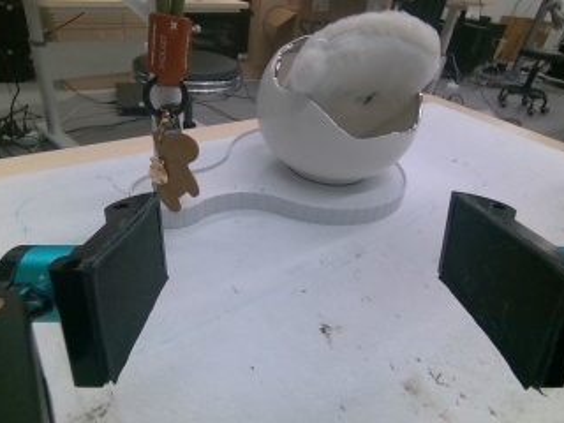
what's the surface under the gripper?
A scuffed white tabletop
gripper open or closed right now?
The gripper is open, with its two black jaws well apart.
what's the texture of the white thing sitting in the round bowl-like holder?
It looks soft and fluffy, like plush or fur.
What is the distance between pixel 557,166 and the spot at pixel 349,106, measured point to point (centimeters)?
about 33.8 cm
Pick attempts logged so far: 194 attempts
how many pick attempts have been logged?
194 attempts have been logged so far.
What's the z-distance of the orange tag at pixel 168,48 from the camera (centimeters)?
about 21.7 cm
